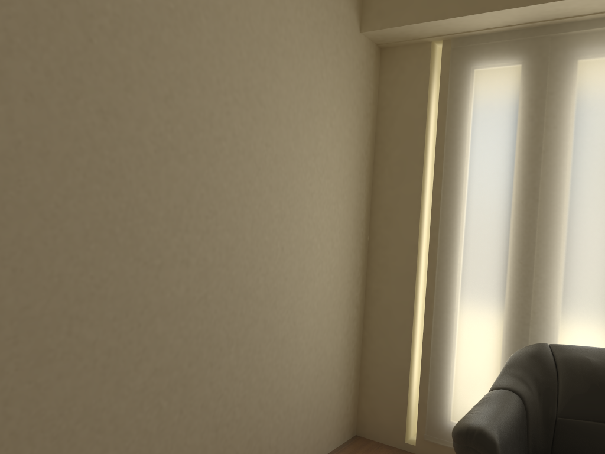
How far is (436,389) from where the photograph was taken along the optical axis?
3214 mm

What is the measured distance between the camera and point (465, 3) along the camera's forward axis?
288cm

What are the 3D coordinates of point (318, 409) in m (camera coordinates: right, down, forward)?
(0.10, 1.08, 3.10)

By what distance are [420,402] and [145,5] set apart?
270cm

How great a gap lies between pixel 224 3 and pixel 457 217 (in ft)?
5.94

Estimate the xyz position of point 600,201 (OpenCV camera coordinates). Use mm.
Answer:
(1564, -132, 2749)

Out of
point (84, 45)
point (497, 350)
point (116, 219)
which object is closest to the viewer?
point (84, 45)

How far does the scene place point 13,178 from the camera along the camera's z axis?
5.05ft

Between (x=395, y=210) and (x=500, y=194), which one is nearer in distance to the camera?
(x=500, y=194)

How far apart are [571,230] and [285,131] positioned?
5.33 feet

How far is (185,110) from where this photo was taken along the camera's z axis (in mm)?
2081

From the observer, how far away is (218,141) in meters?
2.25

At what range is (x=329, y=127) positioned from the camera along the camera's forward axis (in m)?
3.00

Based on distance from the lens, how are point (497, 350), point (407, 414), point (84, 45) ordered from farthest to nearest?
1. point (407, 414)
2. point (497, 350)
3. point (84, 45)

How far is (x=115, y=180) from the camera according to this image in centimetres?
183

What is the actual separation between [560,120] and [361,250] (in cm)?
138

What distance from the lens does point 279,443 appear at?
9.10ft

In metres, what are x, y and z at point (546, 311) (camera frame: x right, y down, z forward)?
(1.34, 0.46, 2.88)

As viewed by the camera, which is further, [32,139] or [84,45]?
[84,45]

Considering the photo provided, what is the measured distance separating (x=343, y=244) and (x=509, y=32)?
156 centimetres

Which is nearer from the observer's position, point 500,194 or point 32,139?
point 32,139

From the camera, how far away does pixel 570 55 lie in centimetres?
284

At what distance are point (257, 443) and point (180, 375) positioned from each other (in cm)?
72
